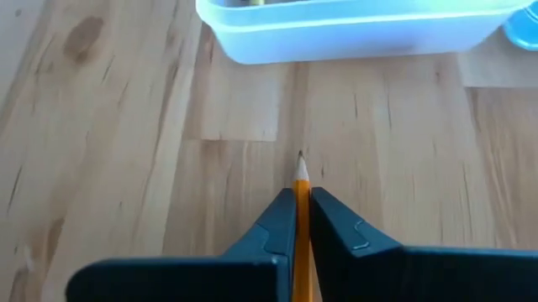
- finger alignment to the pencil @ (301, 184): Right 0.1 cm / up 0.9 cm
